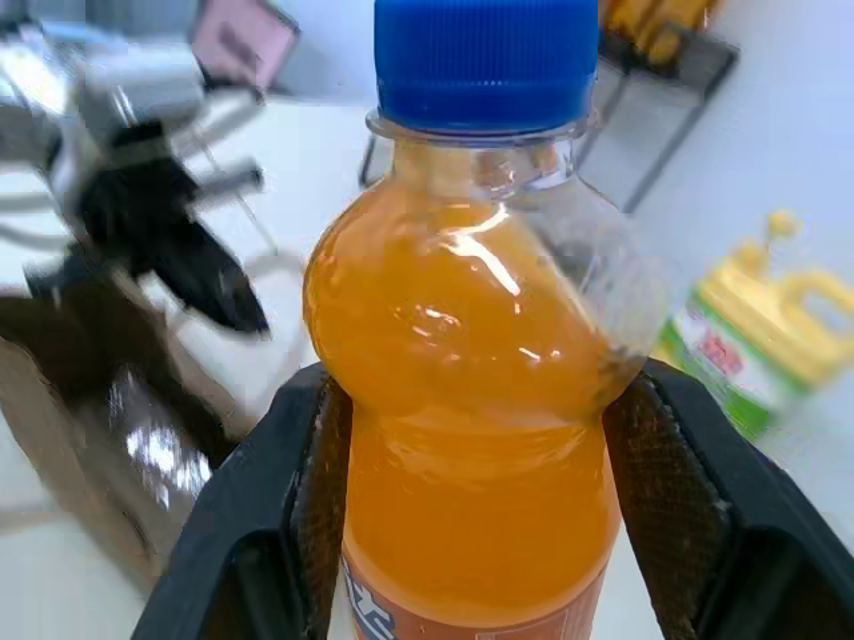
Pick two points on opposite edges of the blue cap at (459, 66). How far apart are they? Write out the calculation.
Real span ≈ 2.8 cm
Opposite edges: (376, 66), (595, 66)
Span in the image = 595 − 376 = 219 px
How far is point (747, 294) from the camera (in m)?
0.473
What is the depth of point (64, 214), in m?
0.251
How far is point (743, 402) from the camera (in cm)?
47.8
